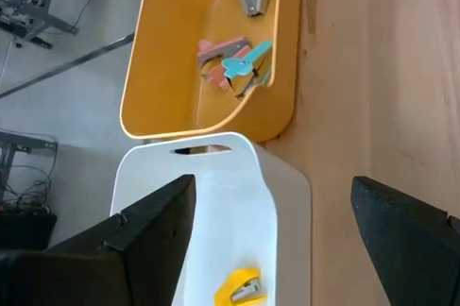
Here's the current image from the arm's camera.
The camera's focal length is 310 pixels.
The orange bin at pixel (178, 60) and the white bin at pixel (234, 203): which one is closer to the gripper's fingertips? The white bin.
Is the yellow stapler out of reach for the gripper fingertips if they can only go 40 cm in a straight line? Nope.
